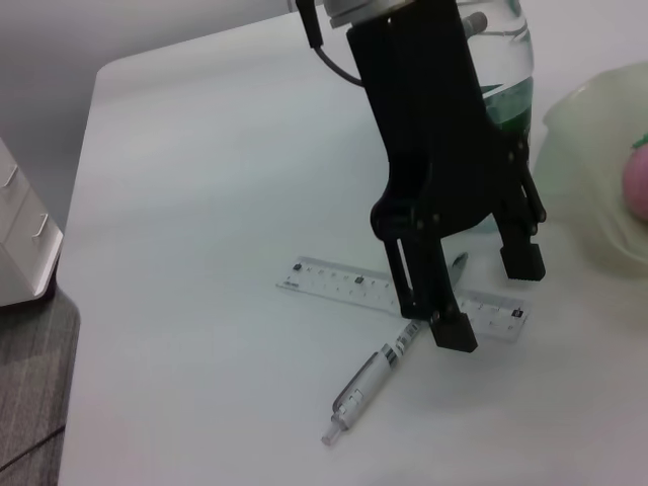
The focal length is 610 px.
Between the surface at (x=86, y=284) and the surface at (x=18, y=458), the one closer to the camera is the surface at (x=86, y=284).
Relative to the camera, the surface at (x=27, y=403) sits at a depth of 142.2 cm.
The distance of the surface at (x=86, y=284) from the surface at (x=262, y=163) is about 17.0 cm.
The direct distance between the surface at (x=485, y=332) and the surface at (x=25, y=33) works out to 64.7 cm.
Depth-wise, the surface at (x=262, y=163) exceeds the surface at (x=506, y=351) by 18.6 cm.
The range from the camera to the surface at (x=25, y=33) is 71.6 cm.
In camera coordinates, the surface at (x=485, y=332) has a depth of 34.1 cm.
